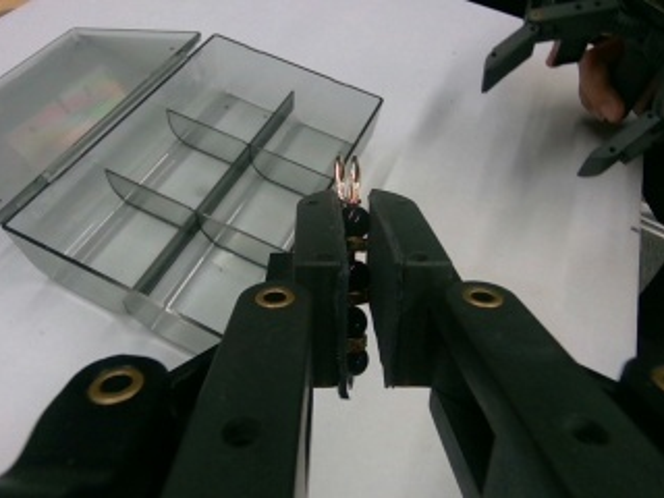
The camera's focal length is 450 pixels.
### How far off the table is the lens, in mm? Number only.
225

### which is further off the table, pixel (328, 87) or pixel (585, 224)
pixel (328, 87)

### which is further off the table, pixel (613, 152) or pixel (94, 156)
pixel (613, 152)

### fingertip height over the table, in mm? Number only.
133

